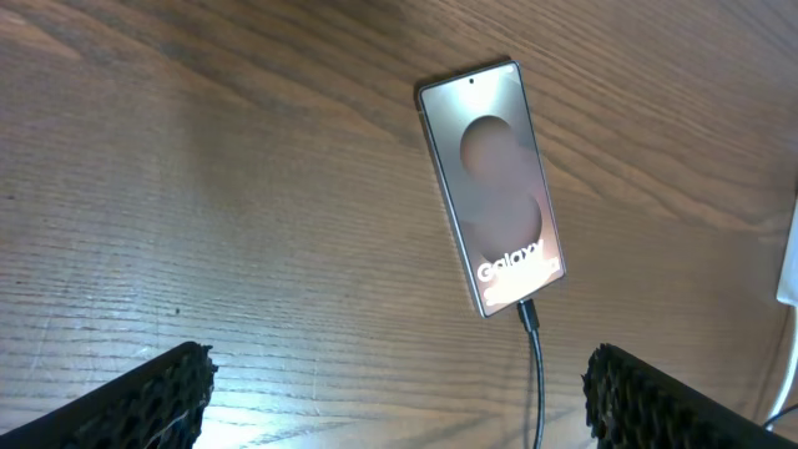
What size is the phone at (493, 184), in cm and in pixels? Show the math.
Physical span ≈ 16.0 cm
Edges: (466, 73), (522, 298)
Apparent span = √((522 - 466)² + (298 - 73)²) = 232 px
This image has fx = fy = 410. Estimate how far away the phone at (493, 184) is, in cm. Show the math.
Depth = focal length × physical span / apparent span = 410 × 16.0 / 232 = 28.3 cm
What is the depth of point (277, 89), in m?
0.219
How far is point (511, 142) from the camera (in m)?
0.274
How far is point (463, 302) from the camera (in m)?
0.283
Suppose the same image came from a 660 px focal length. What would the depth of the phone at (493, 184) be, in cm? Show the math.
Depth = focal length × physical span / apparent span = 660 × 16.0 / 232 = 45.5 cm
